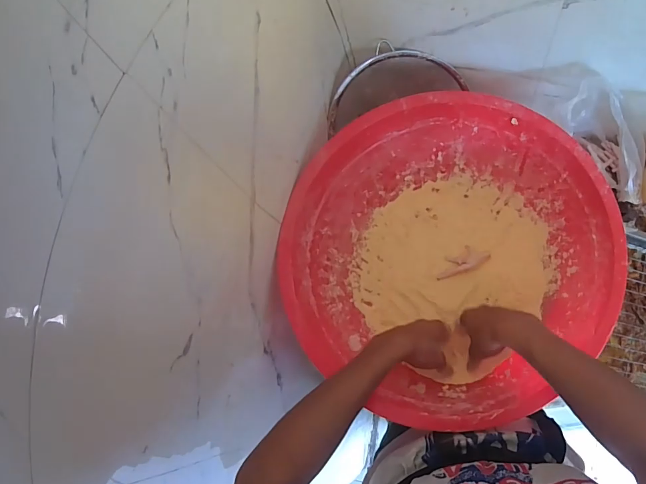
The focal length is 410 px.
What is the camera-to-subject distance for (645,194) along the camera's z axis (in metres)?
0.51

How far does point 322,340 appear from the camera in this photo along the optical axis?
510 mm

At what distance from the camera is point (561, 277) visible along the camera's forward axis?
0.53 m

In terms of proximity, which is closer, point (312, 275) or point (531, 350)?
point (531, 350)

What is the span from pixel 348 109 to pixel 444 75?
0.16m

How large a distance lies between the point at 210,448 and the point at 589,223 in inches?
22.05

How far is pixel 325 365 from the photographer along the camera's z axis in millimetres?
490

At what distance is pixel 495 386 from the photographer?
0.49 m

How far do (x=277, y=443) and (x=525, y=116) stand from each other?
0.50 meters

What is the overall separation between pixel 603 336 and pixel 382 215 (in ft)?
1.28

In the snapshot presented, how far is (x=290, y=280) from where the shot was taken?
521 millimetres

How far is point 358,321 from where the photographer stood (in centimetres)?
61.5

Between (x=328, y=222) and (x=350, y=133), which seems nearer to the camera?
(x=350, y=133)

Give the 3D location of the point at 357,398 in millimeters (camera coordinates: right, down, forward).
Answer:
(30, 164, 412)

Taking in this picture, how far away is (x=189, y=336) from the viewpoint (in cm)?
38.2

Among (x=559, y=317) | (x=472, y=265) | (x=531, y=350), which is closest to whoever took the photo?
(x=531, y=350)

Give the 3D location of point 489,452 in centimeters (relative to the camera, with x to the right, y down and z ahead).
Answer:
(17.1, 23.5, 38.4)

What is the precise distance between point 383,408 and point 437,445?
78mm

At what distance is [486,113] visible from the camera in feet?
1.71

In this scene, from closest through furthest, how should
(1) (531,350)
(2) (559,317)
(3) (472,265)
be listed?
(1) (531,350) → (2) (559,317) → (3) (472,265)

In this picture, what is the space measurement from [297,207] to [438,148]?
0.806 feet

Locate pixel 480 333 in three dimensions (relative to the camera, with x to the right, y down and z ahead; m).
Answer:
(0.187, 0.111, 0.460)

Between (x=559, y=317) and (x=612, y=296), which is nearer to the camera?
(x=612, y=296)
